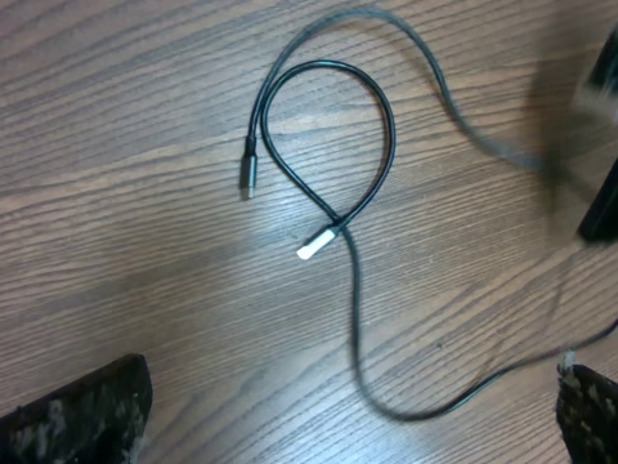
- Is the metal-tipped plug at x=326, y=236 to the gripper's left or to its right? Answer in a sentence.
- I'm going with left.
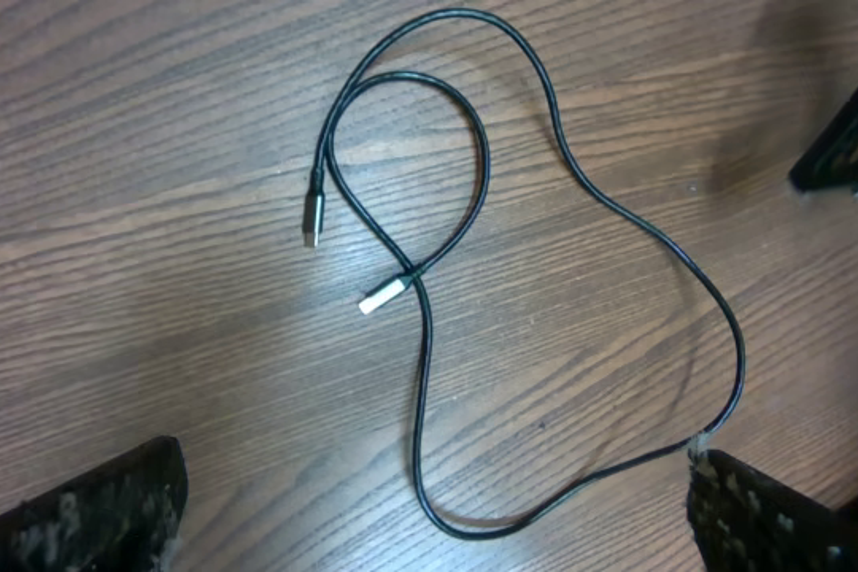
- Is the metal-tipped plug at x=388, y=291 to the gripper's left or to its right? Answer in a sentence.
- I'm going with left.
